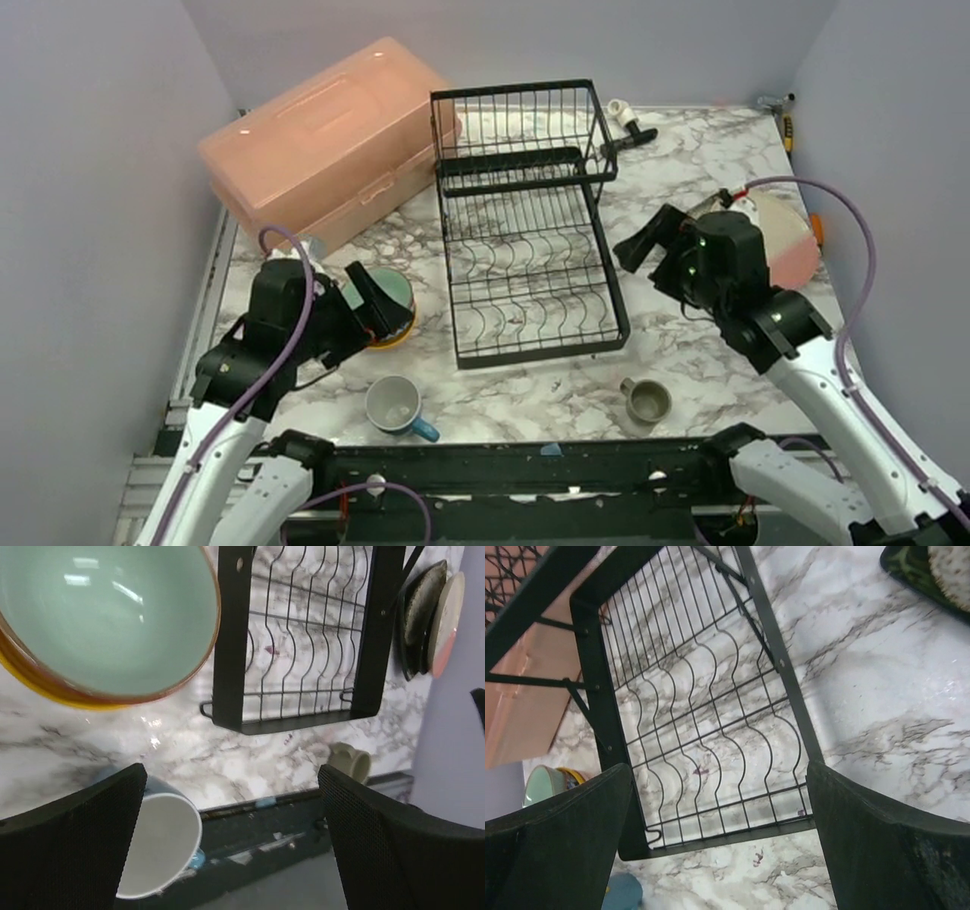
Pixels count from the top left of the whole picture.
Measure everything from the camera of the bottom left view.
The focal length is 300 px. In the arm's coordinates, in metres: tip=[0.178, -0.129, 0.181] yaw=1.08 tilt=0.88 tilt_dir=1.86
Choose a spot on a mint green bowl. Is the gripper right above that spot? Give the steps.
Mint green bowl: at (106, 615)
Going straight down, the gripper lands at: (114, 709)
Gap right in the image ≈ -0.023 m
Gap up in the image ≈ 0.077 m
Image right, in the arm's axes = (cos(yaw), sin(yaw)) = (cos(1.08), sin(1.08)) = (0.471, 0.882)
Image up, in the arm's axes = (-sin(yaw), cos(yaw)) = (-0.882, 0.471)
Move = gap right * image right + gap up * image up = -0.023 * (0.471, 0.882) + 0.077 * (-0.882, 0.471) = (-0.079, 0.016) m
Target = tip + move = (0.178, -0.129) + (-0.079, 0.016) = (0.099, -0.113) m
Distance to move = sqrt((-0.079)^2 + 0.016^2) = 0.081 m
Lined up (within 0.02 m)? 0.081 >= 0.02, so no
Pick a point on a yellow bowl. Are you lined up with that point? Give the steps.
Yellow bowl: at (44, 690)
Going straight down, the gripper lands at: (114, 709)
Gap right in the image ≈ -0.062 m
Gap up in the image ≈ 0.035 m
Image right, in the arm's axes = (cos(yaw), sin(yaw)) = (cos(1.08), sin(1.08)) = (0.471, 0.882)
Image up, in the arm's axes = (-sin(yaw), cos(yaw)) = (-0.882, 0.471)
Move = gap right * image right + gap up * image up = -0.062 * (0.471, 0.882) + 0.035 * (-0.882, 0.471) = (-0.060, -0.038) m
Target = tip + move = (0.178, -0.129) + (-0.060, -0.038) = (0.118, -0.167) m
Distance to move = sqrt((-0.060)^2 + (-0.038)^2) = 0.071 m
Lined up (within 0.02 m)? 0.071 >= 0.02, so no
